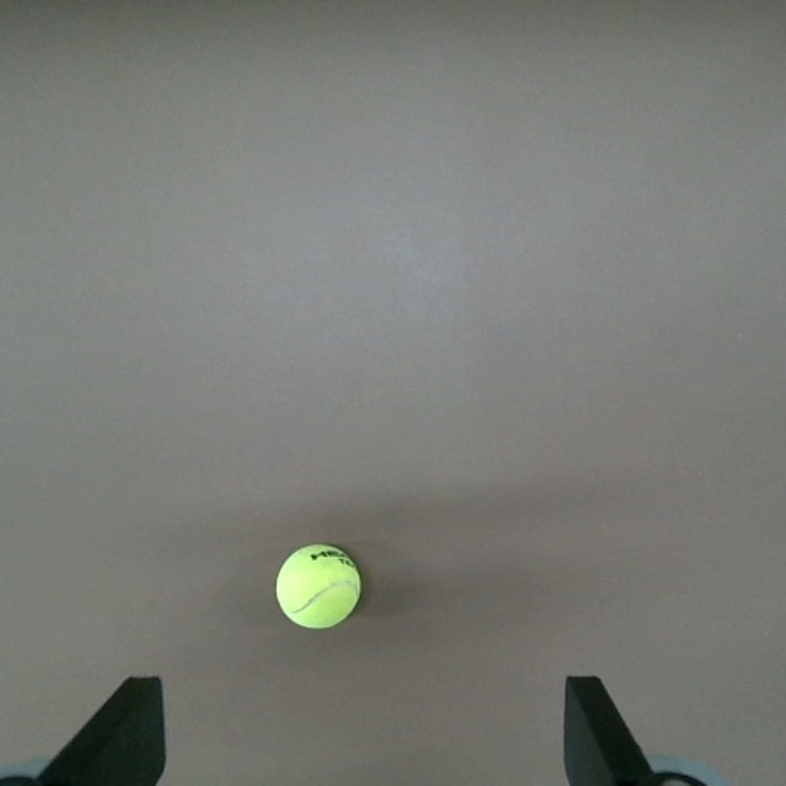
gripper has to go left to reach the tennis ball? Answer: yes
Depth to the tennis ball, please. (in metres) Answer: about 0.545 m
